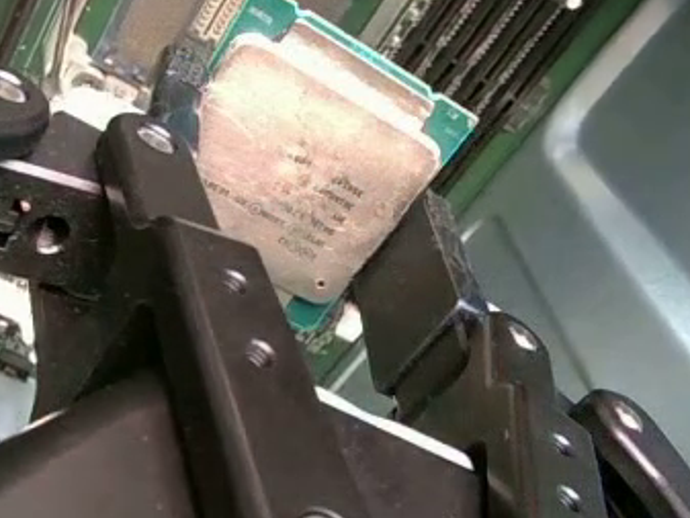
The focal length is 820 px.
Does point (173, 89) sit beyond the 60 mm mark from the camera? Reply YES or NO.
YES
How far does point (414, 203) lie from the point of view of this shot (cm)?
around 15.5 cm
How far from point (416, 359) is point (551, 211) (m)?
around 0.097 m
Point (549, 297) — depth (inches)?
around 8.1 in
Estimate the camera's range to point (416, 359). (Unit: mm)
around 137 mm
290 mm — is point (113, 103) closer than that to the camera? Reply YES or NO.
YES
